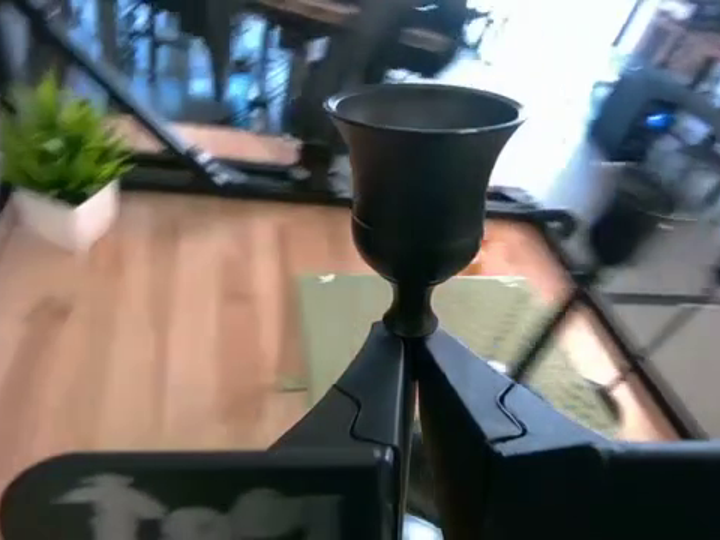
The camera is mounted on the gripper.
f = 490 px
Q1. am i right that the spot at (444, 324) is further from camera than the cup near (408, 327)
A1. Yes

Q2. What is the depth value of the spot at (38, 432) (m)? No need to be exact.
A2. 0.39 metres

Q3. What's the camera depth reading for the spot at (548, 92) (m)? No need to be exact.
A3. 4.17 metres

Q4. Compare the spot at (558, 276) with the spot at (336, 306): which one is closer to the camera?
A4. The spot at (336, 306)

